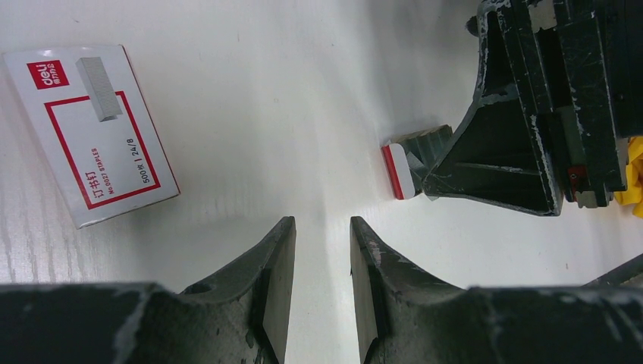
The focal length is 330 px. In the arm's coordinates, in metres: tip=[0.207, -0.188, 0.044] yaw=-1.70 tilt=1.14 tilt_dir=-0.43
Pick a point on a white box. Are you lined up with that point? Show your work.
White box: pixel (92, 125)
Spot straight below the gripper: (286, 227)
Gap right in the picture: about -0.092 m
Gap up in the picture: about 0.038 m
Picture right, in the arm's axes = (cos(yaw), sin(yaw)) = (cos(-1.70), sin(-1.70)) = (-0.129, -0.992)
Picture up, in the arm's axes = (-sin(yaw), cos(yaw)) = (0.992, -0.129)
Move = gap right * picture right + gap up * picture up = -0.092 * (-0.129, -0.992) + 0.038 * (0.992, -0.129) = (0.050, 0.086) m
Goal = tip + move = (0.207, -0.188) + (0.050, 0.086) = (0.257, -0.102) m
Distance to move = sqrt(0.050^2 + 0.086^2) = 0.099 m
Lined up (within 0.02 m)? 0.099 >= 0.02, so no
